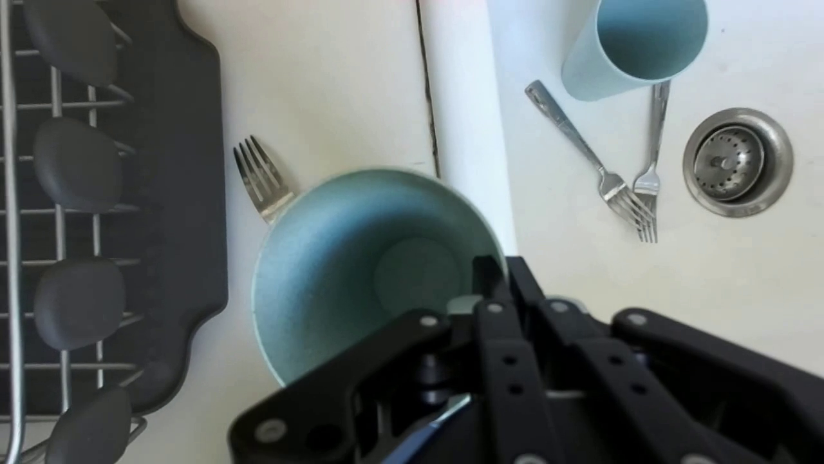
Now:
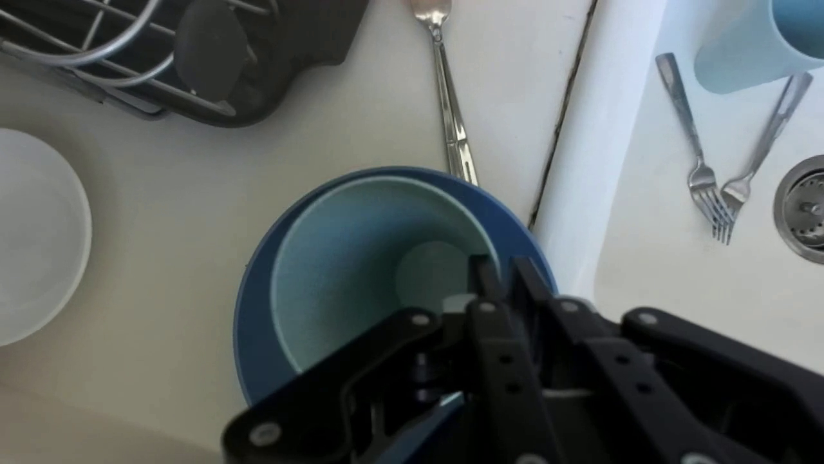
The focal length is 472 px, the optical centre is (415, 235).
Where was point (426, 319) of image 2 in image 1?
on the gripper
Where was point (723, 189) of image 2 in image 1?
[636, 190]
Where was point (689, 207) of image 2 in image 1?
[609, 216]
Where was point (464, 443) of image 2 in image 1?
on the gripper
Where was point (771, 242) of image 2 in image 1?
[695, 219]
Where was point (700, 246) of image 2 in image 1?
[633, 250]
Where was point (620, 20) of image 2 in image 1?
[464, 157]
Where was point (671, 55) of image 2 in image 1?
[538, 82]
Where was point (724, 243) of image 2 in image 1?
[653, 242]
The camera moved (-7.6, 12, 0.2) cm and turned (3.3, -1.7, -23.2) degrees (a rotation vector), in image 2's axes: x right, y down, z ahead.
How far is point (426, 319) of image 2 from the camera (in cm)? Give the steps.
In image 1: it moves with the camera, so can't triangulate
Estimated depth: about 12.0 cm
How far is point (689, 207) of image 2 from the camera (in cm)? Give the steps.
In image 1: (609, 216)
Lens distortion: small
With the camera's turn undone = (609, 216) rotated by (-3.3, 1.7, 23.2) degrees = (612, 324)
Shift in y = 324 - 207 = 117 px
Pixels from centre = 324 - 235 = 89 px
Depth = (focal length * move down - pixels from centre * move ahead) / shift = (472 * 12 - 89 * 0.2) / 117 = (5664 - 17.8) / 117 = 5646.2 / 117 = 48.3 cm
